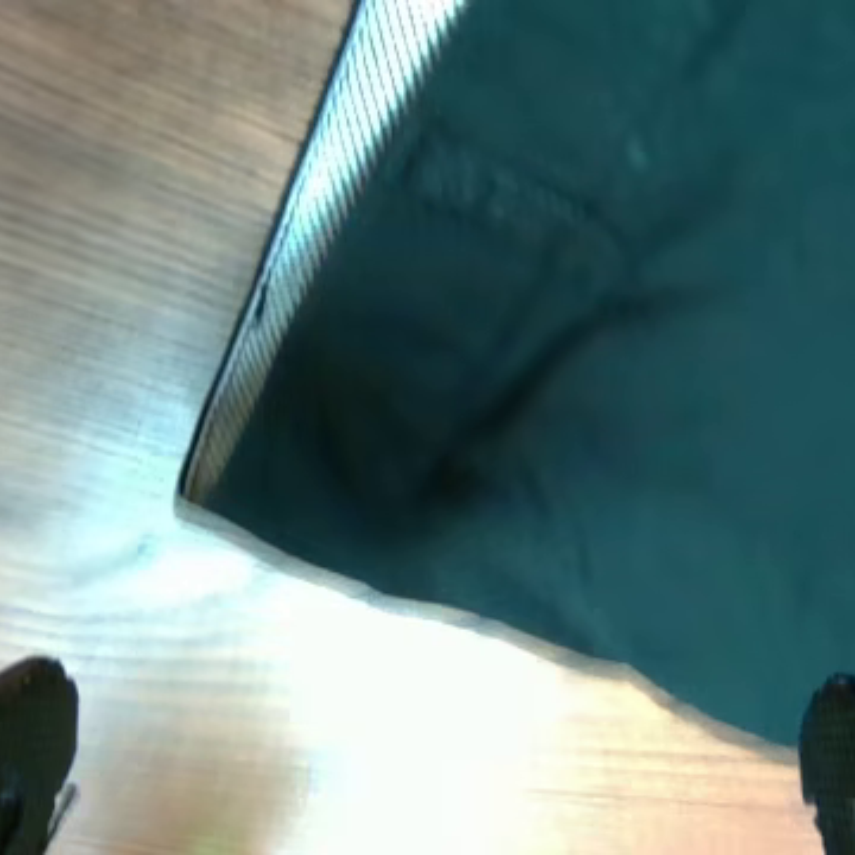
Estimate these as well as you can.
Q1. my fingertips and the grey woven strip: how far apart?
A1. 10.8 cm.

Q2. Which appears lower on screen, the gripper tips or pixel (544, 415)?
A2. The gripper tips.

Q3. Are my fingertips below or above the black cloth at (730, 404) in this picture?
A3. Below.

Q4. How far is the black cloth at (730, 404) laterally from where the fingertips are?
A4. Right: 7.2 cm.

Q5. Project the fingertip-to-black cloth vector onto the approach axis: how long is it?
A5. 10.5 cm.

